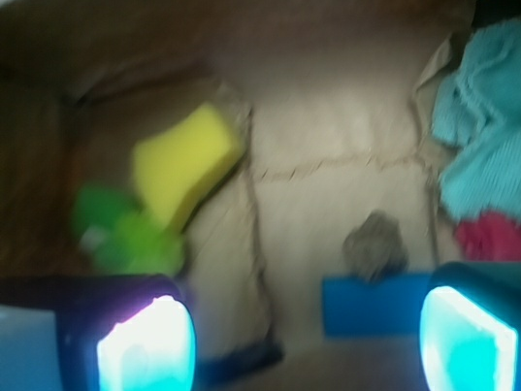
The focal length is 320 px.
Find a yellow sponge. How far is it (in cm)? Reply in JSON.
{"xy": [179, 164], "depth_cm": 15.5}
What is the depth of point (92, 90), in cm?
18.0
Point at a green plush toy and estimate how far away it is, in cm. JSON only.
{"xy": [123, 240], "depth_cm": 14.8}
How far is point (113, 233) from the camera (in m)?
0.148
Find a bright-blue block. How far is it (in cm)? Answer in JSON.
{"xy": [384, 308], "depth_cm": 16.9}
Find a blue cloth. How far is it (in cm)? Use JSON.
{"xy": [503, 109], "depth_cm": 14.9}
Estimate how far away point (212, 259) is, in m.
0.179
